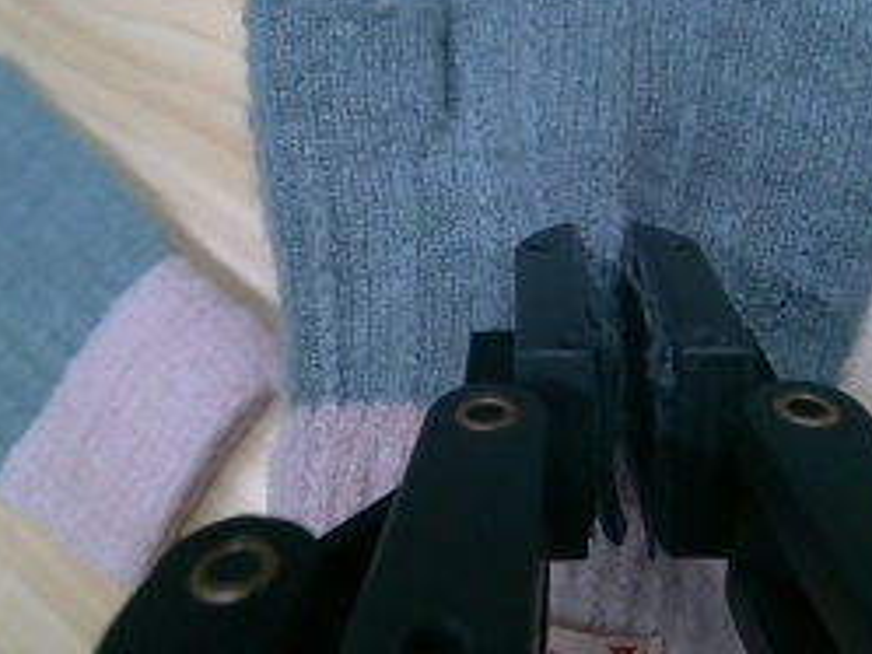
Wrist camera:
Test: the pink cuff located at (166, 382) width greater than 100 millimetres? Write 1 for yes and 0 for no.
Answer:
0
